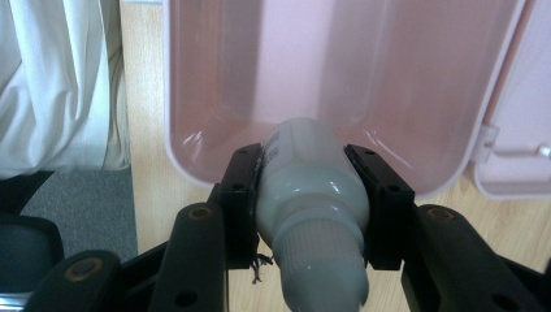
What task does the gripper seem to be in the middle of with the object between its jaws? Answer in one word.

Packing

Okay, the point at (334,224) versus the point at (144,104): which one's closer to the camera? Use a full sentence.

Between the point at (334,224) and the point at (144,104), the lens is nearest to the point at (334,224).

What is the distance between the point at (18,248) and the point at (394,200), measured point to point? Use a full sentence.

The segment joining the point at (18,248) and the point at (394,200) has a length of 36.5 cm.

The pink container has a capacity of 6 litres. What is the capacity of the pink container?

The pink container has a capacity of 6 litres.

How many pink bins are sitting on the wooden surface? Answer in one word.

One

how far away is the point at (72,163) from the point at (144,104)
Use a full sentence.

The point at (144,104) and the point at (72,163) are 14.9 cm apart.

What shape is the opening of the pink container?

Rectangular with rounded corners

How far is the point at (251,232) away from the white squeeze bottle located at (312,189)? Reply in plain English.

Straight-line distance, the point at (251,232) to the white squeeze bottle located at (312,189): 2.1 cm.

